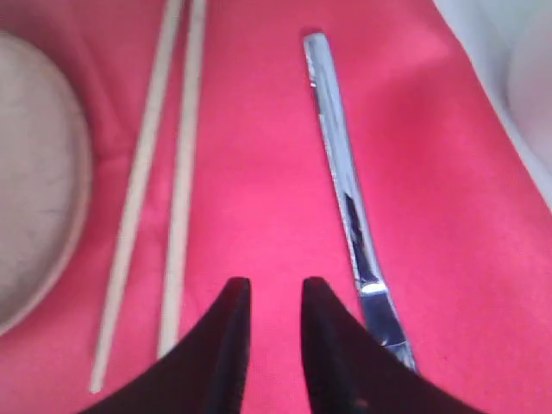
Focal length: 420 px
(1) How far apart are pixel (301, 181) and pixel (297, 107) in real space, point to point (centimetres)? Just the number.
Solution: 3.2
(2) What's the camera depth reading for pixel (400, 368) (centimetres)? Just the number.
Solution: 7.5
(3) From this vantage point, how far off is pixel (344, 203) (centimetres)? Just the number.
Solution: 17.4
